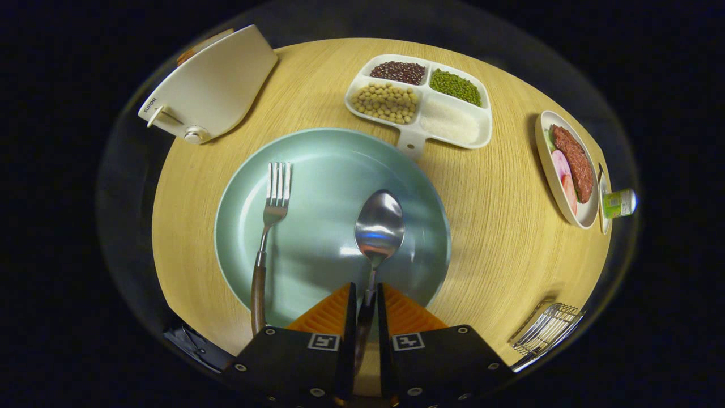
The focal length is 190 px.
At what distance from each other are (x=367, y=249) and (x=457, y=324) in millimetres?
143

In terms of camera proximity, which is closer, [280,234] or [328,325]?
[328,325]

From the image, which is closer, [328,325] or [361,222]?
[328,325]

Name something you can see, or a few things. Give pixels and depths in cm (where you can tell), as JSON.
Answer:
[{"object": "cream wedge-shaped appliance", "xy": [212, 85]}, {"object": "plate", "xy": [317, 153], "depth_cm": 15.8}, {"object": "tabletop", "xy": [498, 226], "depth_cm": 15.5}, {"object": "fork", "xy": [271, 218], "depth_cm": 15.7}, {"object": "wire cutlery holder", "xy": [547, 330]}, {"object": "spoon", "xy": [378, 228], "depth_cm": 14.6}]

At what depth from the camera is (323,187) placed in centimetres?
16.1

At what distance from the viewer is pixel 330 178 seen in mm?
160

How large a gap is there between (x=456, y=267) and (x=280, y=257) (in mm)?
167

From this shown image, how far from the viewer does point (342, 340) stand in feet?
0.213

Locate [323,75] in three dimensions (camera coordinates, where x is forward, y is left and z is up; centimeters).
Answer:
(18.8, 6.2, 22.2)

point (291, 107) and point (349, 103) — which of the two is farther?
point (291, 107)

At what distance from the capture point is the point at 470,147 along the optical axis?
15.2 cm

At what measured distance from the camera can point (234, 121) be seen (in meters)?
0.163

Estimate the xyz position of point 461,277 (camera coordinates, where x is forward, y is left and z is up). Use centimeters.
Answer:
(15.3, -9.2, -7.4)

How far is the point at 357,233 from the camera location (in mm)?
149

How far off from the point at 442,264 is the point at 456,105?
0.625ft

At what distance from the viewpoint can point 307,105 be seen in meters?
0.182

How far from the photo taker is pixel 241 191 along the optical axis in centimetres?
14.9

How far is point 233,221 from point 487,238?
253 mm
